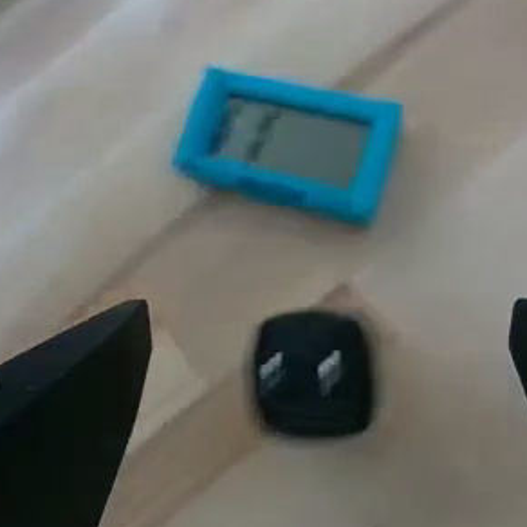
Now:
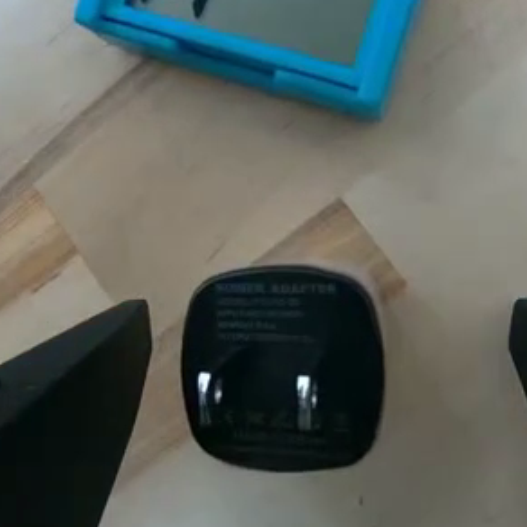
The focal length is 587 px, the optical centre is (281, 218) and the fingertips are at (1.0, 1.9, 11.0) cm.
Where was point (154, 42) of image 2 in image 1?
[222, 178]
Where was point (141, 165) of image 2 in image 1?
[208, 261]
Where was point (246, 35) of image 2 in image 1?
[282, 173]
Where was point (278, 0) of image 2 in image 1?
[303, 153]
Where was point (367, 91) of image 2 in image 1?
[360, 207]
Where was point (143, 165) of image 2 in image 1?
[209, 261]
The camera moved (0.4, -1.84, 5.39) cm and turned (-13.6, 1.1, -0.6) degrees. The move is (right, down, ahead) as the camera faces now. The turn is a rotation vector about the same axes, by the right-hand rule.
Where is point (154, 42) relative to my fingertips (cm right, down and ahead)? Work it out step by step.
In image 1: (222, 178)
Lens distortion: small
Without the rotation = (222, 178) rotated by (13.6, -1.1, 0.6) degrees = (209, 32)
Shift in x = 209 - 154 = 55 px
Pixels from centre = 209 - 281 = -72 px
Depth = (focal length * move right - pixels from centre * move ahead) / shift = (587 * 0.4 - (-72) * 5.39) / 55 = (234.8 - (-388.08)) / 55 = 622.88 / 55 = 11.3 cm
Right of the camera = (x - centre x) * depth / focal length = (154 - 281) * 11.3 / 587 = -2.4 cm
Down from the camera = (y - centre y) * depth / focal length = (42 - 218) * 11.3 / 587 = -3.4 cm
From the fingertips = (right, down, depth) - fingertips = (-2.4, -3.4, 11.3) - (1.0, 1.9, 11.0) = (-3.4, -5.3, 0.3) cm
Between the fingers? no
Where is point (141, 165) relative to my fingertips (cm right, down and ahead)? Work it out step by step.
In image 1: (208, 261)
Lens distortion: small
Without the rotation = (208, 261) rotated by (13.6, -1.1, 0.6) degrees = (196, 120)
Shift in x = 196 - 141 = 55 px
Pixels from centre = 196 - 281 = -85 px
Depth = (focal length * move right - pixels from centre * move ahead) / shift = (587 * 0.4 - (-85) * 5.39) / 55 = (234.8 - (-458.15)) / 55 = 692.95 / 55 = 12.6 cm
Right of the camera = (x - centre x) * depth / focal length = (141 - 281) * 12.6 / 587 = -3.0 cm
Down from the camera = (y - centre y) * depth / focal length = (165 - 218) * 12.6 / 587 = -1.1 cm
From the fingertips = (right, down, depth) - fingertips = (-3.0, -1.1, 12.6) - (1.0, 1.9, 11.0) = (-4.0, -3.0, 1.6) cm
Between the fingers? no
